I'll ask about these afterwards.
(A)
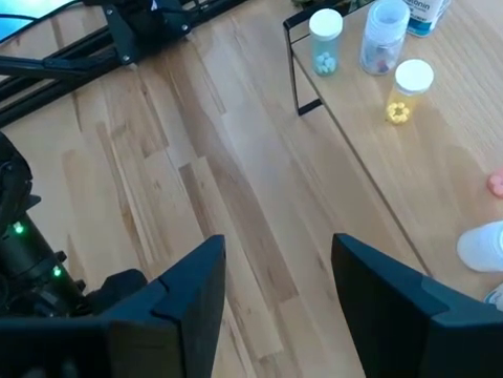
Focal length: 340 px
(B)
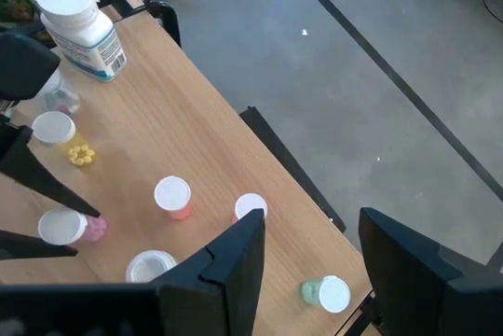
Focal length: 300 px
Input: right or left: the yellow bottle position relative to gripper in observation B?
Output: left
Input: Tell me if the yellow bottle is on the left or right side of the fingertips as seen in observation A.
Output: right
